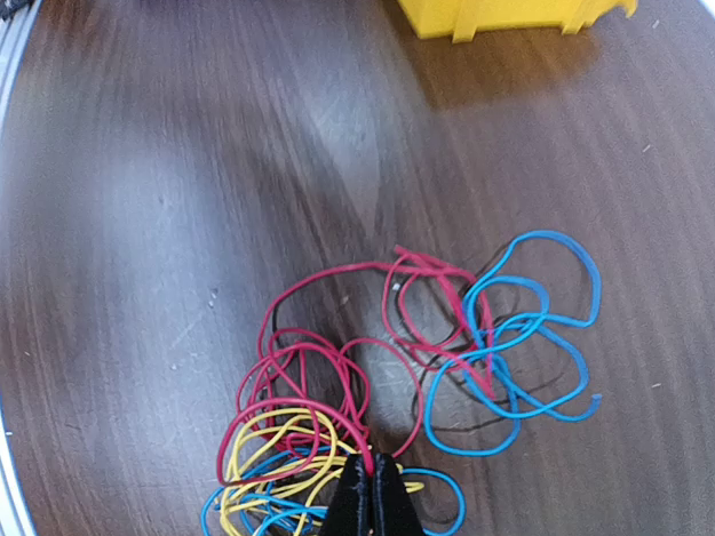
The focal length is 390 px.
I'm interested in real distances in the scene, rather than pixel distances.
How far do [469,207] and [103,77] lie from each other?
0.27 metres

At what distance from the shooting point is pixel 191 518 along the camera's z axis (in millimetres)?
162

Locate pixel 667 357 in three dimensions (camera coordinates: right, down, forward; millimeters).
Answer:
(180, 52, 172)

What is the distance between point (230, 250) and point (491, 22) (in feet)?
0.70

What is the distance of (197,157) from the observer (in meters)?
0.20

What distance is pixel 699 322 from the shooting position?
17.4 centimetres

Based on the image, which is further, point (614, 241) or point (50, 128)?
point (50, 128)

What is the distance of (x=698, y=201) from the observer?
190 millimetres

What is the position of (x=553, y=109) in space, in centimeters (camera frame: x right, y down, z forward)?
(11.9, -9.7, 20.3)

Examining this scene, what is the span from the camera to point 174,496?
0.16 m

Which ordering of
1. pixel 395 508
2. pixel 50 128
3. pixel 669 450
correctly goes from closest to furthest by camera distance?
pixel 395 508, pixel 669 450, pixel 50 128

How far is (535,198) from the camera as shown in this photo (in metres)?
0.19

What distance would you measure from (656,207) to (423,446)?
0.647 feet

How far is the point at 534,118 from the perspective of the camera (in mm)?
201

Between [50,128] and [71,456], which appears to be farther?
[50,128]

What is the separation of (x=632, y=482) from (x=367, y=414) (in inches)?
6.34

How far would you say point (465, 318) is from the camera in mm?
175
